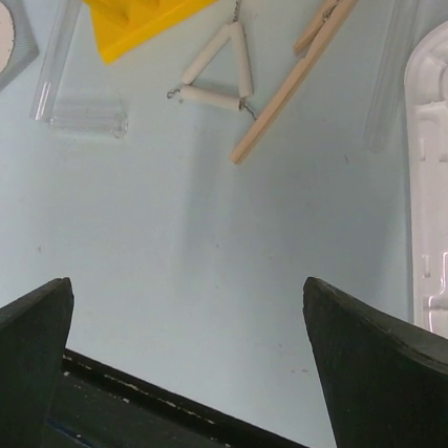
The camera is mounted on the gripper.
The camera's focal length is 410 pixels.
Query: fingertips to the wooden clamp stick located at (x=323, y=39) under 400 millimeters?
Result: yes
